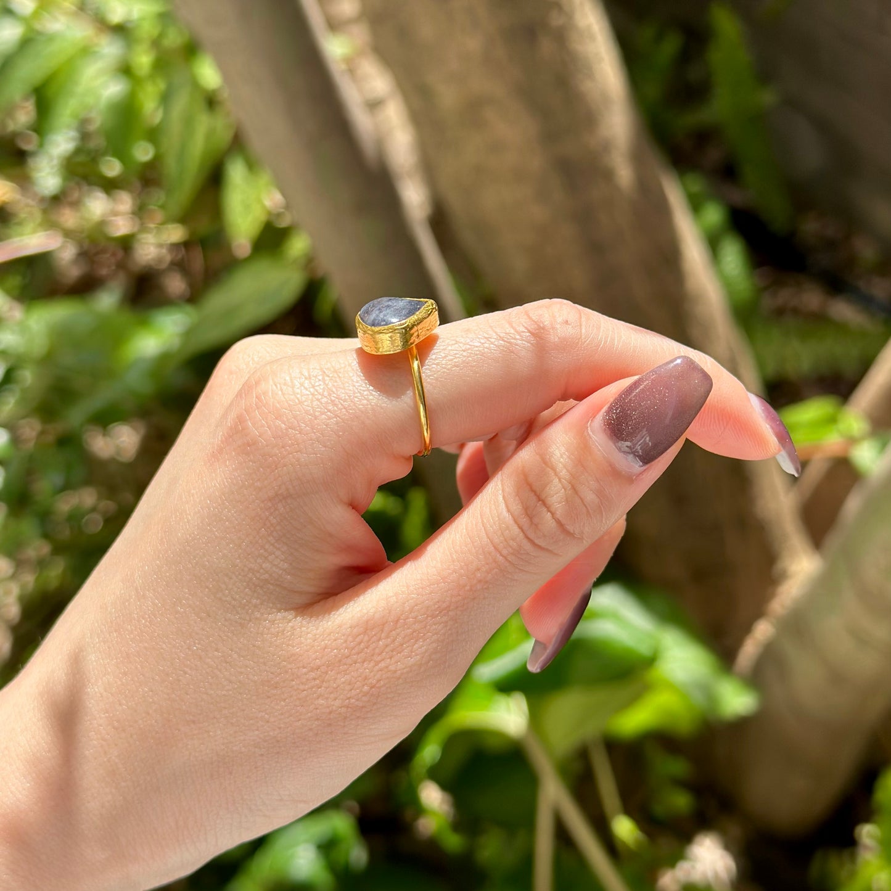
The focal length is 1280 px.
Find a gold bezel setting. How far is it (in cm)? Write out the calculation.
Pixel: (398, 330)
Edge pixels: (359, 343), (438, 318)
Apparent span = √((438 − 359)² + (343 − 318)²) = 83 px
Actual span ≈ 1.4 cm
Depth = focal length × actual span / apparent span = 1280 × 1.4 / 83 = 21.6 cm
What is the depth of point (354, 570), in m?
0.226
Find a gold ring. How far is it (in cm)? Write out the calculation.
Pixel: (400, 338)
Edge pixels: (386, 296), (428, 454)
Apparent span = √((428 − 386)² + (454 − 296)²) = 163 px
Actual span ≈ 2.7 cm
Depth = focal length × actual span / apparent span = 1280 × 2.7 / 163 = 21.2 cm
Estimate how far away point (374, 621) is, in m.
0.215
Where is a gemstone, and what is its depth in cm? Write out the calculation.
Pixel: (388, 311)
Edge pixels: (359, 316), (426, 301)
Apparent span = √((426 − 359)² + (316 − 301)²) = 69 px
Actual span ≈ 1.1 cm
Depth = focal length × actual span / apparent span = 1280 × 1.1 / 69 = 20.4 cm
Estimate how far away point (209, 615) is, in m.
0.220
